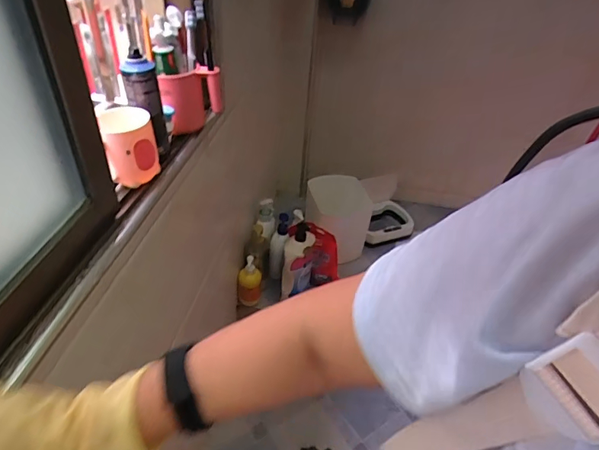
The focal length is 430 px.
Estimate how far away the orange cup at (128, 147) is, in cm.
67.1
